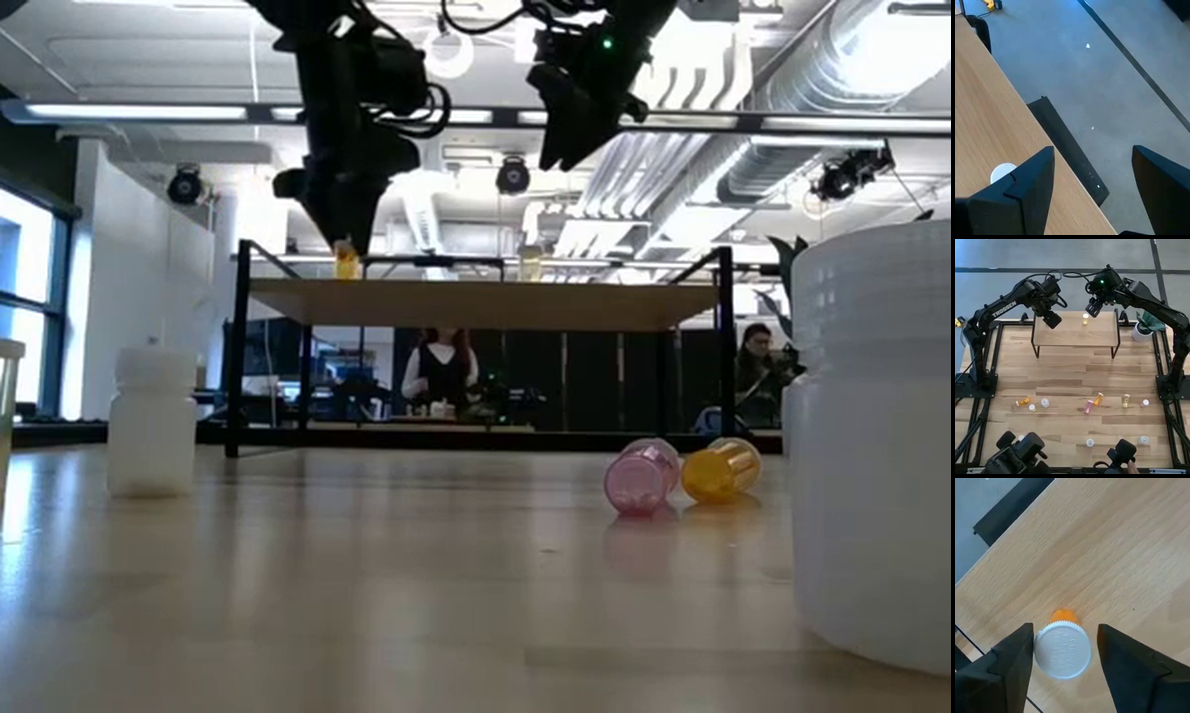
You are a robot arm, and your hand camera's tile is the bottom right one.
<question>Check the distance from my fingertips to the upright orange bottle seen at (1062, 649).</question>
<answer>Roughly 19 millimeters.</answer>
